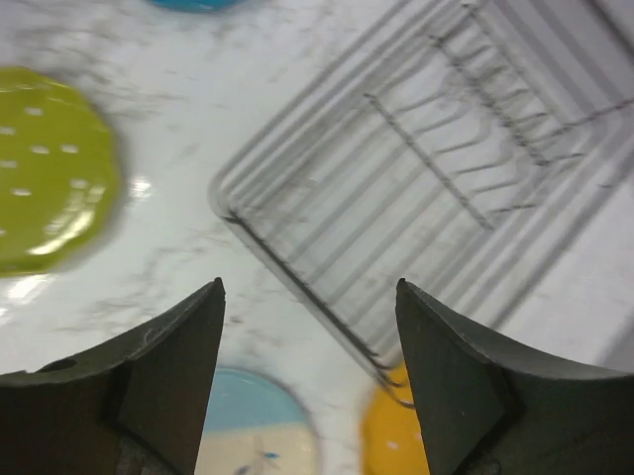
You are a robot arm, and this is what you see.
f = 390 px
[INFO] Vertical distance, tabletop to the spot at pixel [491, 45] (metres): 0.000
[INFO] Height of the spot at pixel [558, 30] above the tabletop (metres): 0.055
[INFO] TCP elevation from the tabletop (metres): 0.264
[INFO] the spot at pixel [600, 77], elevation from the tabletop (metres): 0.057
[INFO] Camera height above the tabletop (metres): 0.412
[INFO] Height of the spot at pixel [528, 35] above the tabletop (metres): 0.024
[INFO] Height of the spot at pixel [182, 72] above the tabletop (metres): 0.000
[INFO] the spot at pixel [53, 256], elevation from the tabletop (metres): 0.015
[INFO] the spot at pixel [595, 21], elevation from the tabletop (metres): 0.091
